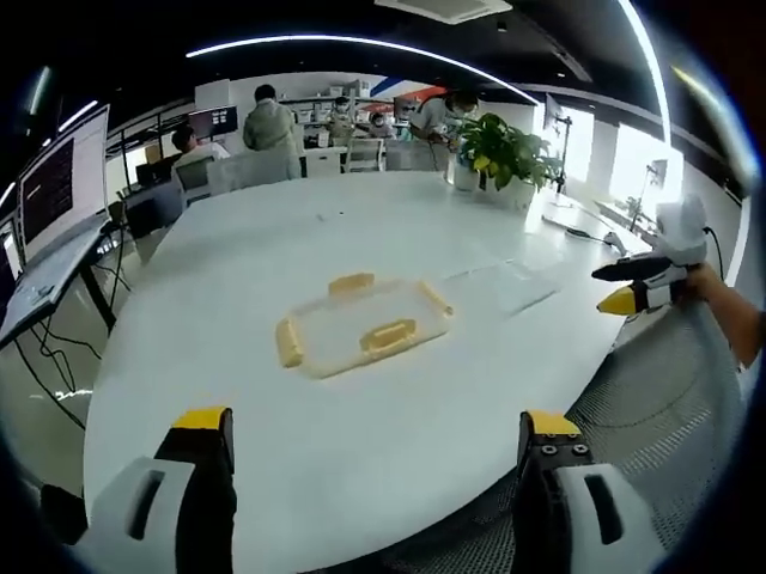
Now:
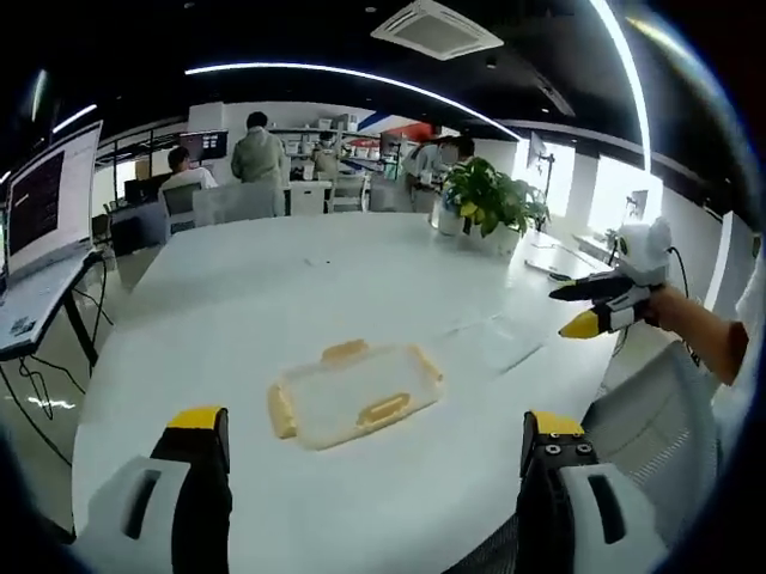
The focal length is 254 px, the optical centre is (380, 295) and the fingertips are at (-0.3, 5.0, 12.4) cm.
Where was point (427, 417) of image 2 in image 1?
[435, 349]
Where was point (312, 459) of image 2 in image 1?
[316, 387]
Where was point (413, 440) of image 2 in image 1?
[419, 369]
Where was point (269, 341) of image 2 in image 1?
[281, 283]
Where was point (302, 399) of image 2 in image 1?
[309, 332]
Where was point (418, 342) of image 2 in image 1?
[426, 278]
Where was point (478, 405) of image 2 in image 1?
[487, 341]
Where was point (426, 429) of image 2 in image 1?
[433, 360]
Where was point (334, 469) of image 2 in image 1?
[336, 396]
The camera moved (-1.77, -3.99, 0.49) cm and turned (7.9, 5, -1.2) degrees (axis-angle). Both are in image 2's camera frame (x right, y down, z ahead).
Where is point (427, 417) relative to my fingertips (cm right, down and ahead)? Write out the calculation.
Same point in image 1: (435, 349)
Lens distortion: too large to triangulate
Depth by eye ≈ 25.2 cm
Right of the camera ≈ 5.3 cm
Down from the camera ≈ 13.5 cm
From the fingertips = (right, down, depth) − fingertips = (5.3, 13.5, 25.2) − (-0.3, 5.0, 12.4) = (5.6, 8.5, 12.8) cm
Between the fingers? no
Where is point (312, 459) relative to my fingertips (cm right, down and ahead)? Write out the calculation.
Same point in image 1: (316, 387)
Lens distortion: too large to triangulate
Depth by eye ≈ 19.3 cm
Right of the camera ≈ -6.2 cm
Down from the camera ≈ 15.3 cm
From the fingertips = (right, down, depth) − fingertips = (-6.2, 15.3, 19.3) − (-0.3, 5.0, 12.4) = (-5.9, 10.3, 6.9) cm
Between the fingers? no
